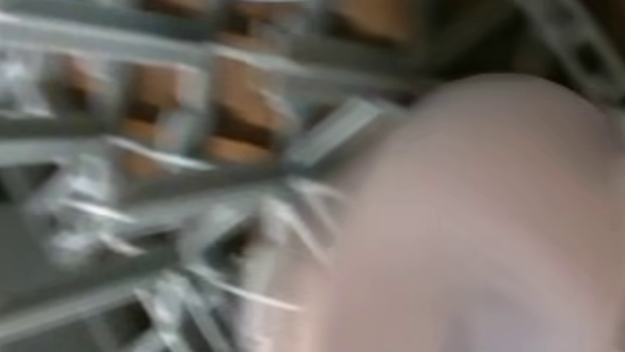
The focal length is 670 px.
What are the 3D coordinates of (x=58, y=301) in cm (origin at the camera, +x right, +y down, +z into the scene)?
(-6.7, 3.4, 19.4)

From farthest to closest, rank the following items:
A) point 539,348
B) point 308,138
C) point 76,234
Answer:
point 76,234, point 308,138, point 539,348

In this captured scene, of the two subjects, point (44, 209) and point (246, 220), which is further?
point (44, 209)

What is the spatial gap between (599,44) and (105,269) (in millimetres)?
159

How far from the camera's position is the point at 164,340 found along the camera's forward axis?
0.250m

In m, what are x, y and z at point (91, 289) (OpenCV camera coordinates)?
(-0.062, 0.033, 0.205)

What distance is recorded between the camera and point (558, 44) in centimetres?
17.6

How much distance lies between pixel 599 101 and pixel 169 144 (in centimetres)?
15.7

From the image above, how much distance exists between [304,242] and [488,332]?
11.2 cm

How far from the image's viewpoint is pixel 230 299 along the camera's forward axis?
23.6 centimetres

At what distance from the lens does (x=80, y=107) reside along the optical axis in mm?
276

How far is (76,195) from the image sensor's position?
264 mm

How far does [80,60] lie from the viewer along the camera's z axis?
0.278 metres

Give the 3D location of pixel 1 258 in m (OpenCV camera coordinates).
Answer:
(-0.106, 0.029, 0.254)

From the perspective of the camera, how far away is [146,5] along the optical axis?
0.849 feet

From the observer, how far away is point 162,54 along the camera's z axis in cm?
21.3

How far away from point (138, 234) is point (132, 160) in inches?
1.11

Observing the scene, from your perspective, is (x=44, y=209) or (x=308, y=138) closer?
(x=308, y=138)

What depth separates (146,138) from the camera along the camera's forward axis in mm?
255

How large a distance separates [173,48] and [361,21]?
0.190 feet

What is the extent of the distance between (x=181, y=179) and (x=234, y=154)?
6.7 cm

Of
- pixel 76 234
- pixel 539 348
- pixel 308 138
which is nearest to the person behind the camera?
pixel 539 348
